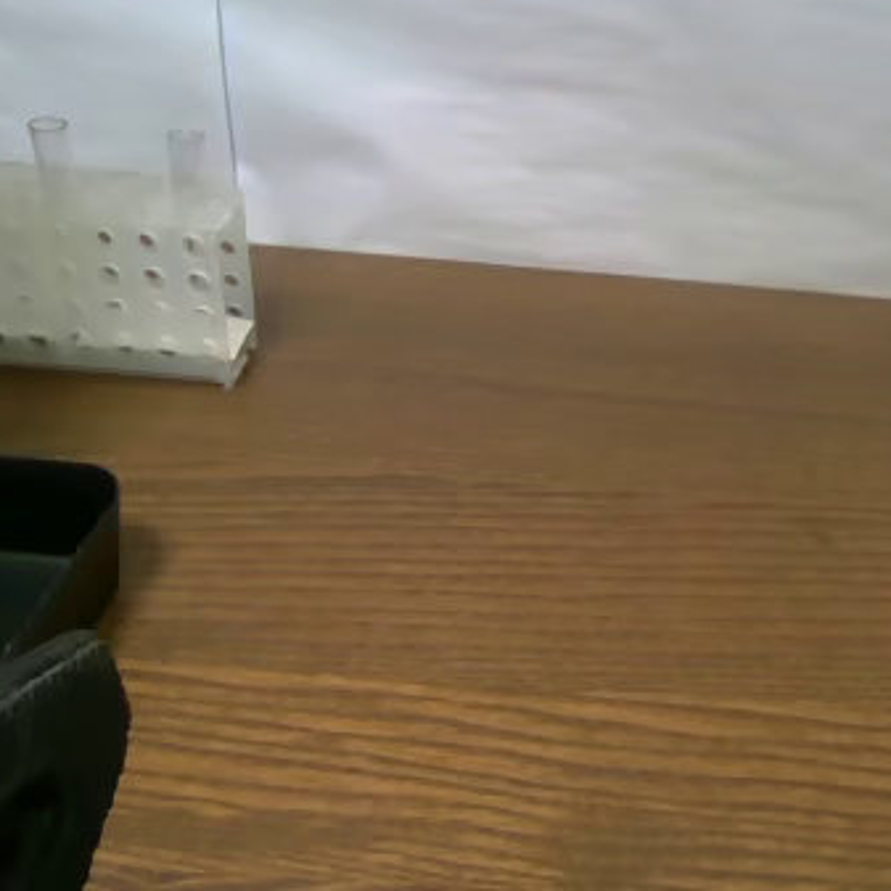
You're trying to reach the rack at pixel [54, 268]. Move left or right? left
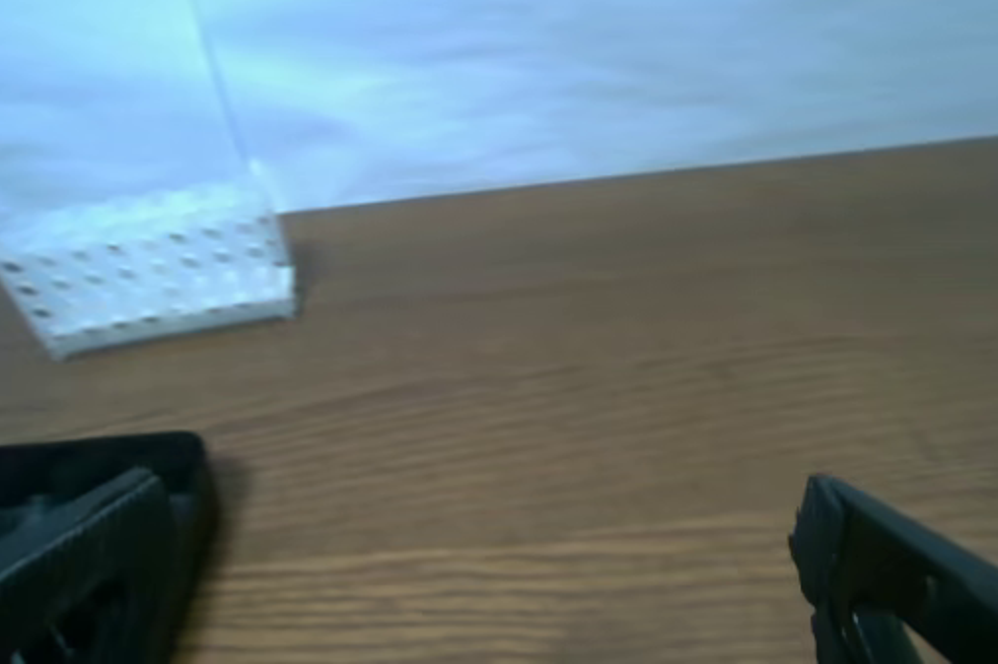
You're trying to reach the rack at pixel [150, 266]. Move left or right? left
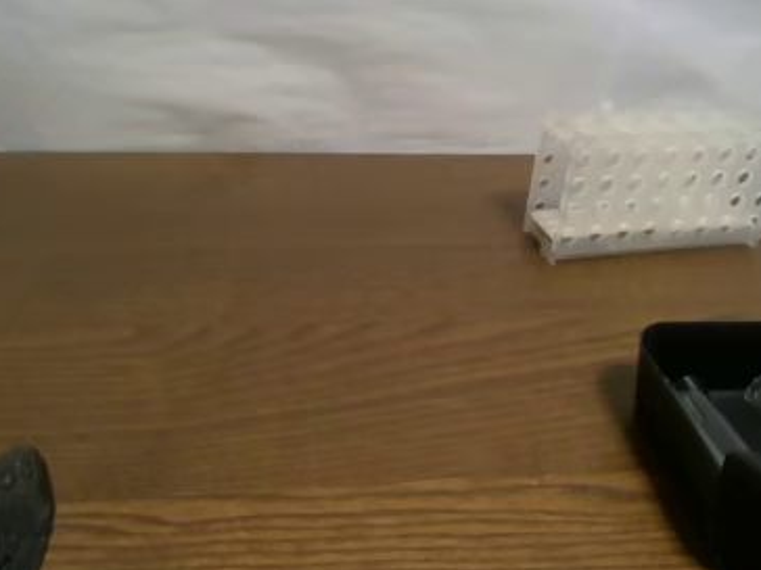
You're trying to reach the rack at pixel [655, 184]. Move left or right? right
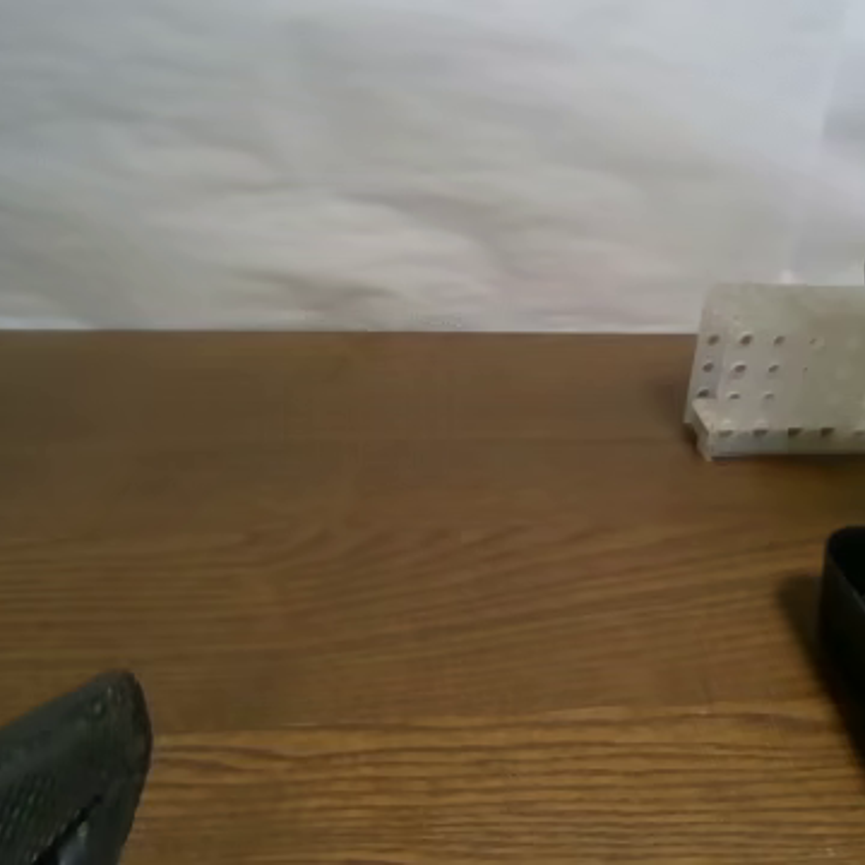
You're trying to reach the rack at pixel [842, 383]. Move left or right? right
